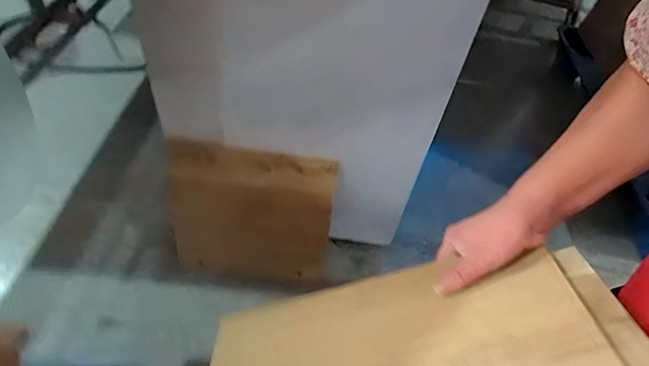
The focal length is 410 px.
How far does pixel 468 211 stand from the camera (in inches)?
66.24

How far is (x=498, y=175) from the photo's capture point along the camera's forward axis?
5.683 ft

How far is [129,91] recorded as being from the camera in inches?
63.19

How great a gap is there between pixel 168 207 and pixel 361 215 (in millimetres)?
502

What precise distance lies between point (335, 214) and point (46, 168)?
1.254m

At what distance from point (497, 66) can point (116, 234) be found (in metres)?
1.570

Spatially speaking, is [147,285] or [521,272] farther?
[147,285]

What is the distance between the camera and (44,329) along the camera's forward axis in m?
0.909

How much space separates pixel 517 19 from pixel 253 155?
187.0 cm

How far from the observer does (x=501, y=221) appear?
413 millimetres

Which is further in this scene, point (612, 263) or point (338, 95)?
point (612, 263)

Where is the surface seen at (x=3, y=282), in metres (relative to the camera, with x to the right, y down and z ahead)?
(-0.796, 0.247, 1.026)

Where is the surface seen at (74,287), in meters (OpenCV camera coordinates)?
(-0.592, 0.247, 0.981)

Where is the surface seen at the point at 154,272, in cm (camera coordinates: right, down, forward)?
(-44.9, 23.7, 109.5)

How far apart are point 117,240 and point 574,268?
0.999 m

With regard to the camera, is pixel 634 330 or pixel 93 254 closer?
pixel 634 330

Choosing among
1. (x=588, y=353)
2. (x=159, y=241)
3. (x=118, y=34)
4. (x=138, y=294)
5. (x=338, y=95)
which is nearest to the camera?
(x=588, y=353)

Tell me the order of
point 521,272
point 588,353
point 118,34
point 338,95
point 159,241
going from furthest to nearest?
point 118,34
point 159,241
point 338,95
point 521,272
point 588,353

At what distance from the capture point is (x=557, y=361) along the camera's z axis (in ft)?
1.083

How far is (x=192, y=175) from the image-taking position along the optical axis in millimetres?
919

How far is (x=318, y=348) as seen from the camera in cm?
41.4

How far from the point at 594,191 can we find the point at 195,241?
34.82 inches

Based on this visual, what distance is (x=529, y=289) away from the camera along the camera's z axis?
1.269 feet
